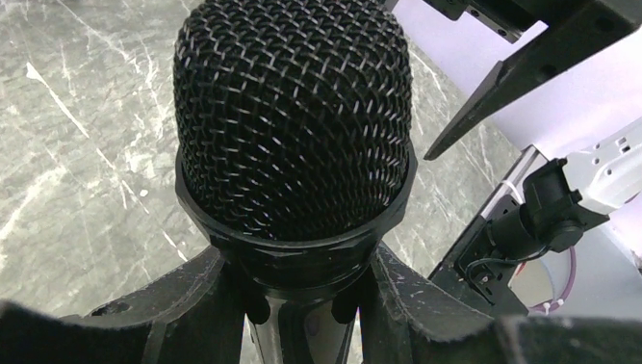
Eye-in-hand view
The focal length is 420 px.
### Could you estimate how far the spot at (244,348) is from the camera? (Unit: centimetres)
35.6 centimetres

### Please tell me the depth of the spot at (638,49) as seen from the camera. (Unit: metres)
0.619 metres

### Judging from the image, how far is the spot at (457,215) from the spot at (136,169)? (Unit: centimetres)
41.2 centimetres

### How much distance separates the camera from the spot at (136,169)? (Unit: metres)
0.398 metres

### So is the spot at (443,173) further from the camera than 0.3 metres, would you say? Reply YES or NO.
YES

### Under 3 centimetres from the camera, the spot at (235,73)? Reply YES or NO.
NO

